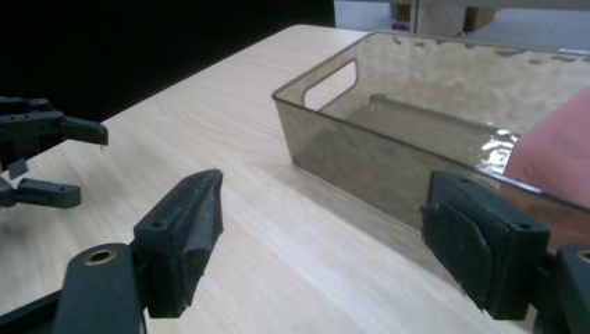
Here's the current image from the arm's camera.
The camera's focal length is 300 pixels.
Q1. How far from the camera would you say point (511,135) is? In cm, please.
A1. 27.6cm.

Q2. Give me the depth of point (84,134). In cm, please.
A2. 30.5cm.

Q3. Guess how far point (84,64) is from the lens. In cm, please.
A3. 83.2cm.

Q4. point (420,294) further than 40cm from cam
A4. No.

